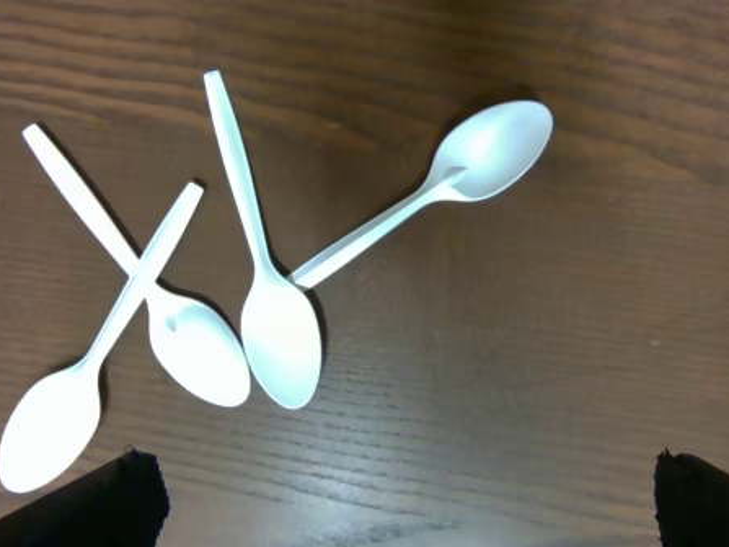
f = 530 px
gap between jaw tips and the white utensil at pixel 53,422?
0.235 meters.
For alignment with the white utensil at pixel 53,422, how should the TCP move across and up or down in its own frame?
Left by 0.170 meters; down by 0.095 meters.
